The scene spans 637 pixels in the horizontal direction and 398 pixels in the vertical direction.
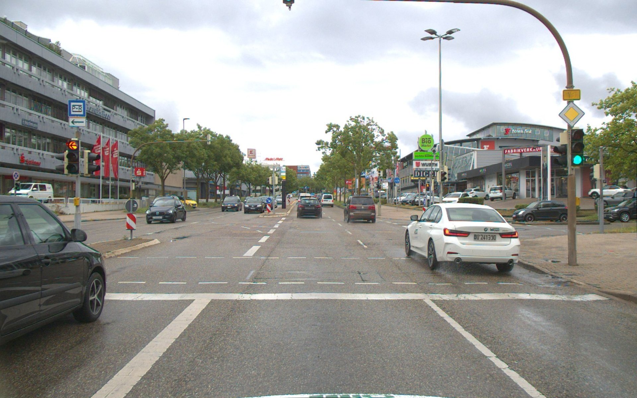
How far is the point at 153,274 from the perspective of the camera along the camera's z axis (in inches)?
402

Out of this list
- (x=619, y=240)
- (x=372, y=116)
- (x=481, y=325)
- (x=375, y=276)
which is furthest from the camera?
(x=372, y=116)

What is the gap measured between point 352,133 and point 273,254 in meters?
44.7

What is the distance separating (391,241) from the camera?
18.5 metres

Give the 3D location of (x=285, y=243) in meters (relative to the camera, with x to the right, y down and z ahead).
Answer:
(-1.23, 1.47, 17.28)

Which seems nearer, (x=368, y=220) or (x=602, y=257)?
(x=602, y=257)

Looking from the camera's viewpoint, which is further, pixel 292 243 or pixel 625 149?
pixel 625 149

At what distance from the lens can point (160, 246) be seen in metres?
15.6

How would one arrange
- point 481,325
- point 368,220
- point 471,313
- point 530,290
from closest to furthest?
point 481,325 → point 471,313 → point 530,290 → point 368,220

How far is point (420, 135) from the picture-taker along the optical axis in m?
61.8

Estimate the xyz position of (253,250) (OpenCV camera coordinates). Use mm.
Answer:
(-1942, 1447, 14827)

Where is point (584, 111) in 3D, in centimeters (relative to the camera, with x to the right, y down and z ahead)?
(598, -185, 1231)

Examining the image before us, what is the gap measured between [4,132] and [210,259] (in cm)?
5096

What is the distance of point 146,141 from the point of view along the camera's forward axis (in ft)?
188

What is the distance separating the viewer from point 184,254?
45.1 feet

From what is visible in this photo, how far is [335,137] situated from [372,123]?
5.97 meters

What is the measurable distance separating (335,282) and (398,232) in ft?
43.4

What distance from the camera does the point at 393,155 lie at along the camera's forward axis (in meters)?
59.2

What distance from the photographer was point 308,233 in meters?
22.0

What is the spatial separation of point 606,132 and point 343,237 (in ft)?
98.7

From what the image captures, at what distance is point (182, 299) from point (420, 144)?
184 ft

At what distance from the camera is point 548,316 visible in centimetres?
709

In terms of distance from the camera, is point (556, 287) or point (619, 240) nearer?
point (556, 287)
